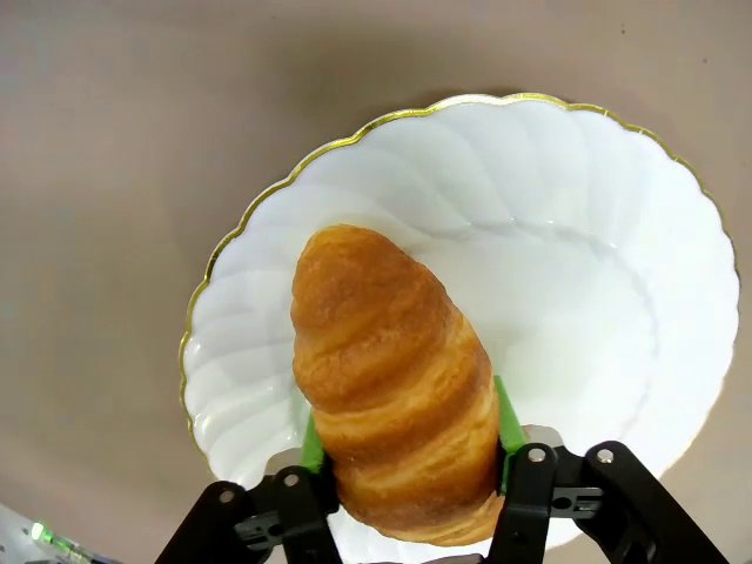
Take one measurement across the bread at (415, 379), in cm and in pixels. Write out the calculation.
Physical span: about 5.1 cm
Opposite edges: (311, 417), (487, 354)
Apparent span = sqrt((487 - 311)^2 + (417 - 354)^2) = 187 px
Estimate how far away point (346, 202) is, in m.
0.11
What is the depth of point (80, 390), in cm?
15.7
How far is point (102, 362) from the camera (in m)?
0.15
